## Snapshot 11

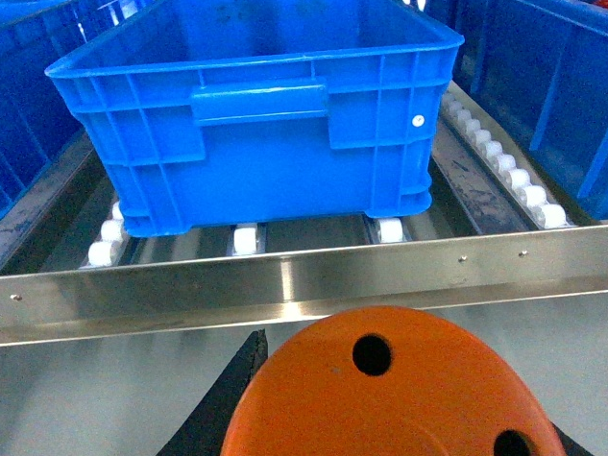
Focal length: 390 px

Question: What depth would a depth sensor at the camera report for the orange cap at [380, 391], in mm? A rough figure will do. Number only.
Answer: 66

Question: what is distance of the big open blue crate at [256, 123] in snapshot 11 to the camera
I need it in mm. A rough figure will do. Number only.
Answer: 320

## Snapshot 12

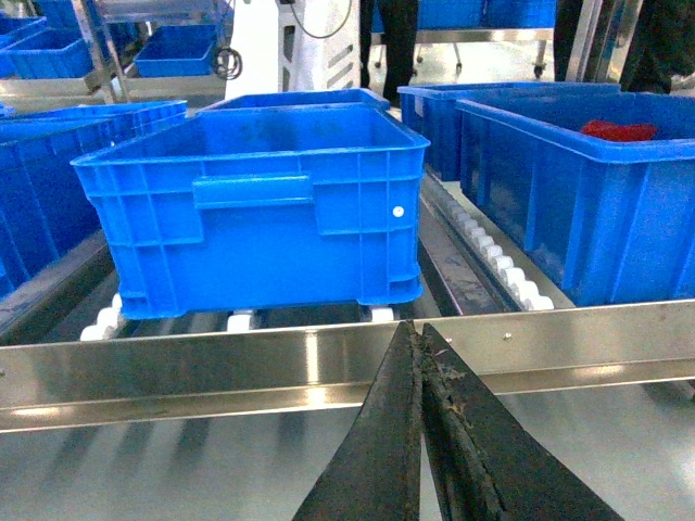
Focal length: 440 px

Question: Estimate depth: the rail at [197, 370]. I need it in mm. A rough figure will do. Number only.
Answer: 391

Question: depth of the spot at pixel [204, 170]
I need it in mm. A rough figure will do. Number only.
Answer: 377

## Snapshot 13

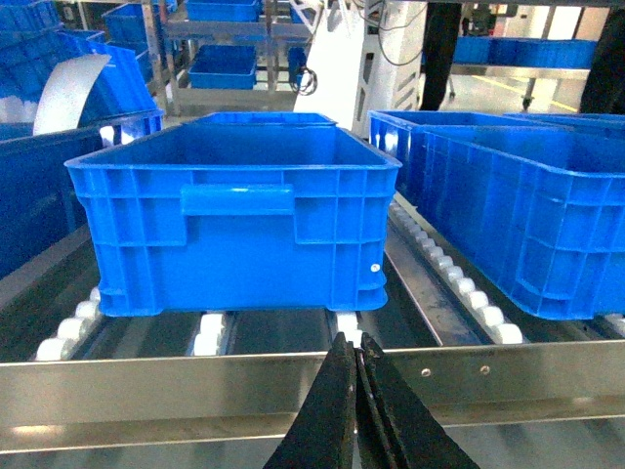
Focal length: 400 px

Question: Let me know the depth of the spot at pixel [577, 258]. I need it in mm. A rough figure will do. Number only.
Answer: 402

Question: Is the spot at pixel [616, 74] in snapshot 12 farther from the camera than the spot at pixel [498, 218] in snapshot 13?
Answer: Yes

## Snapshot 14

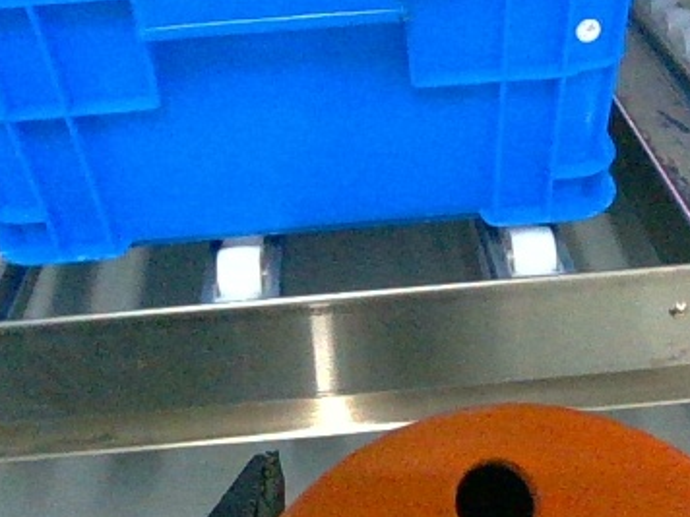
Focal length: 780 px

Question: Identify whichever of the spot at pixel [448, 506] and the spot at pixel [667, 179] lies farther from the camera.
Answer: spot at pixel [667, 179]

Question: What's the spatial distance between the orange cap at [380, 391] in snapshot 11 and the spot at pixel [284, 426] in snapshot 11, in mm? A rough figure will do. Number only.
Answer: 18

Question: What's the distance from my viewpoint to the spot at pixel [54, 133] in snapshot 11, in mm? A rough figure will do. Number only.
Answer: 542

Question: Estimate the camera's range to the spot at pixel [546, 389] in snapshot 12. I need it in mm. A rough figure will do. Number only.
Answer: 417

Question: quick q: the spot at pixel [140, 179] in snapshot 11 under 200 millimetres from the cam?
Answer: No

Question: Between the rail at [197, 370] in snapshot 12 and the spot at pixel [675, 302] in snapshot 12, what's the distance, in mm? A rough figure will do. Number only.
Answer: 446

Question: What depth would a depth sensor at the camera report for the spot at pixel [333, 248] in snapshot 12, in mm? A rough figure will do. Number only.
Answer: 414

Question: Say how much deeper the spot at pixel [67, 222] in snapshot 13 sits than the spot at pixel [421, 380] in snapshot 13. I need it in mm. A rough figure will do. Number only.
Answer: 249

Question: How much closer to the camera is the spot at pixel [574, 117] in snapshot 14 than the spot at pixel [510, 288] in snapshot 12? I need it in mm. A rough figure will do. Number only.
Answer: 147

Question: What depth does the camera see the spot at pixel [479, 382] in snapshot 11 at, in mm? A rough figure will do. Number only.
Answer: 66

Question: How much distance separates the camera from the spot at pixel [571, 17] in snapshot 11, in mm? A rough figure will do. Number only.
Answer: 384

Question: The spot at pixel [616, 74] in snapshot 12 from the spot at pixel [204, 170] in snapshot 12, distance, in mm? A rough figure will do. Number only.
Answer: 1078

